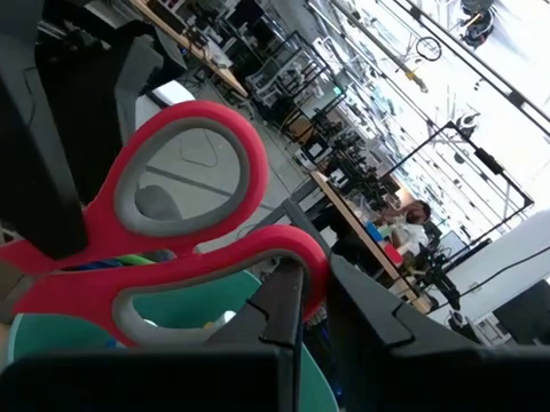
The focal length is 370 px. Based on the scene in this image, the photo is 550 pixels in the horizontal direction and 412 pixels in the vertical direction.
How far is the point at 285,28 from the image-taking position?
197.55 inches

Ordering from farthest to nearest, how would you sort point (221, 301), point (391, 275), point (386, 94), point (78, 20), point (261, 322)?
1. point (386, 94)
2. point (391, 275)
3. point (221, 301)
4. point (78, 20)
5. point (261, 322)

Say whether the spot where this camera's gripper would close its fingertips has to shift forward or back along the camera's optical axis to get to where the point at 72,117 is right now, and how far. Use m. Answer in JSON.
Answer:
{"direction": "forward", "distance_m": 0.032}

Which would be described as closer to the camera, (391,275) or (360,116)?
(391,275)

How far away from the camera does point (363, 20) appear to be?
479.3 cm

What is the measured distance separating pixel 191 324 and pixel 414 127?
4.64 metres

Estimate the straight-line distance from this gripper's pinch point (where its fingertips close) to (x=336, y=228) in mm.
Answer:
2818

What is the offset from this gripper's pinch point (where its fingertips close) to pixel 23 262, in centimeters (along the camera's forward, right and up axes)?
(0.7, -9.1, 0.1)

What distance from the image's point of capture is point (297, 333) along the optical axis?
64 millimetres

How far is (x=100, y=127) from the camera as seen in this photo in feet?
0.45

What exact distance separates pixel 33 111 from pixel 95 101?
0.05 m

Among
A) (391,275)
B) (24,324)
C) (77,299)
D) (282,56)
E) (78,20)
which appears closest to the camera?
(77,299)

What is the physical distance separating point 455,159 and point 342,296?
414.4 centimetres

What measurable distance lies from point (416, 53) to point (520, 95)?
1.65m

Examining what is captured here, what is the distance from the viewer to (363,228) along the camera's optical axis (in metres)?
2.54

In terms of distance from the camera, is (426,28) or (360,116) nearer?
(426,28)

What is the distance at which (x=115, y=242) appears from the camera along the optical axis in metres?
0.11

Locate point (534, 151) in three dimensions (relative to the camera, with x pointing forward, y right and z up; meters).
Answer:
(3.816, 2.707, 0.567)

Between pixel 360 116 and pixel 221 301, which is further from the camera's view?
pixel 360 116

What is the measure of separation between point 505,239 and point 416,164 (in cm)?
118.0

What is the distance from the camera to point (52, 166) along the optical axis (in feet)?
0.32

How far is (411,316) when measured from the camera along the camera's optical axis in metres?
0.07

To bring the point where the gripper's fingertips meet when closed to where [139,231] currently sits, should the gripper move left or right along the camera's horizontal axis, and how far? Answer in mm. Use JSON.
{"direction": "left", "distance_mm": 51}

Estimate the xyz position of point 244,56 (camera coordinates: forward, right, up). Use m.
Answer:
(5.040, -0.414, 2.037)

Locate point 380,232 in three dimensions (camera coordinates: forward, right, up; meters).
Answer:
(2.734, 0.785, -0.200)

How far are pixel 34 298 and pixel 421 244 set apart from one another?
2.84m

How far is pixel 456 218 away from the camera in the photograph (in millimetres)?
3737
